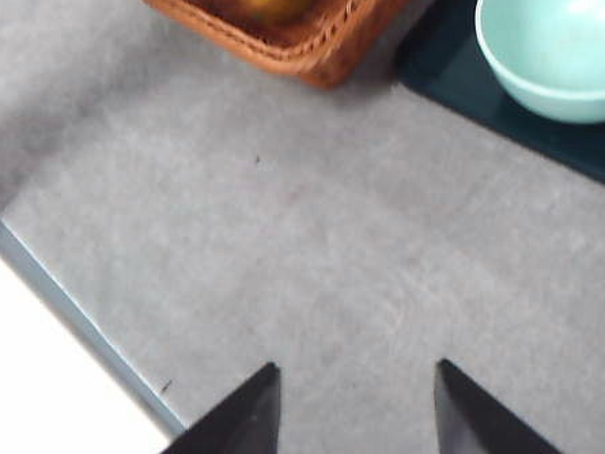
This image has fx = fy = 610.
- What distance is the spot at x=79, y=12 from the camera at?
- approximately 0.573m
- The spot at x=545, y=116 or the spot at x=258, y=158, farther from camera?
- the spot at x=258, y=158
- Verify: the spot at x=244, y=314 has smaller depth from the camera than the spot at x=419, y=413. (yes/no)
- no
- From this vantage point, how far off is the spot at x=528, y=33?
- approximately 0.364m
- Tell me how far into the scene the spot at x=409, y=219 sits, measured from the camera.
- approximately 0.362m
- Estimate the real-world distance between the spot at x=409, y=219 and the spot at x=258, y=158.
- approximately 0.121m
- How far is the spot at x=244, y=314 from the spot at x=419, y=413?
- approximately 0.123m
